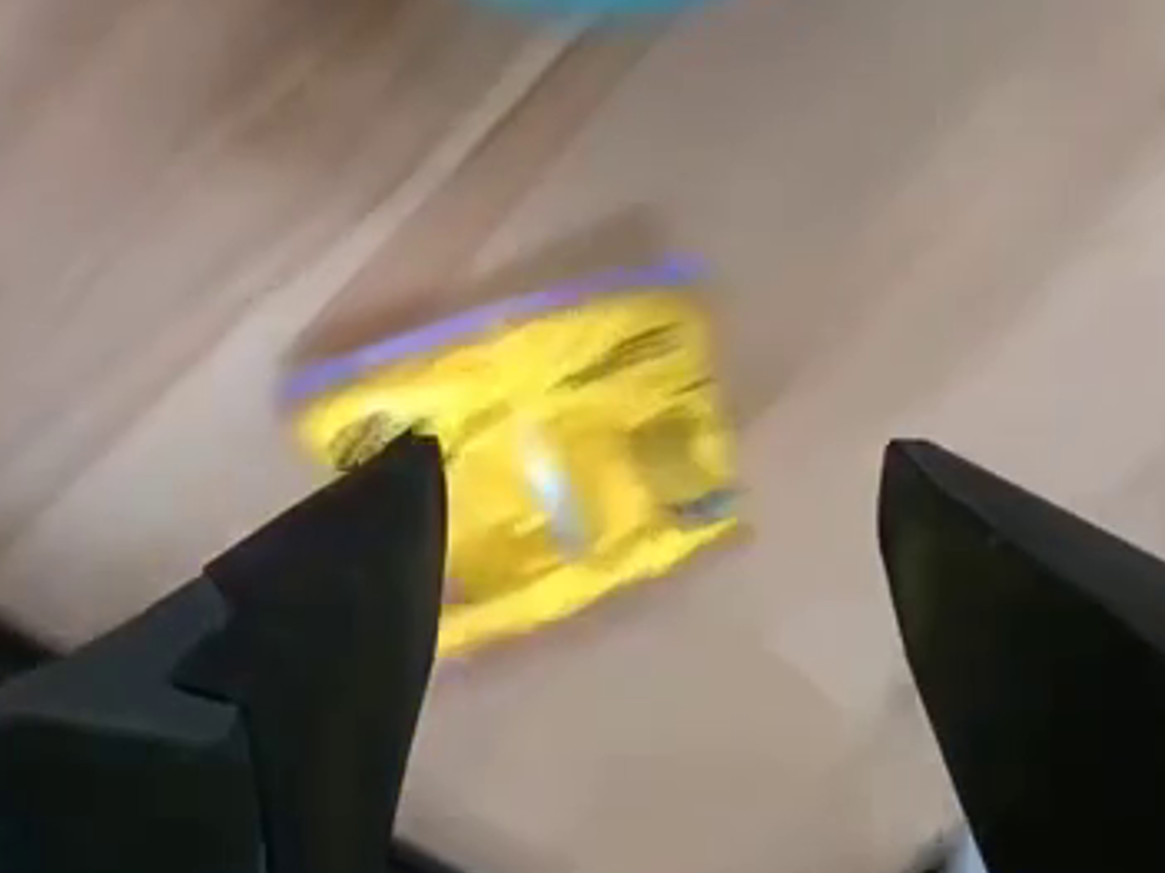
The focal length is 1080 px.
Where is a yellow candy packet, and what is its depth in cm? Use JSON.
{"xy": [559, 386], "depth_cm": 22.0}
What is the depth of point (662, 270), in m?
0.230
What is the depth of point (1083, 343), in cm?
26.5
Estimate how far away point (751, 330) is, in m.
0.240
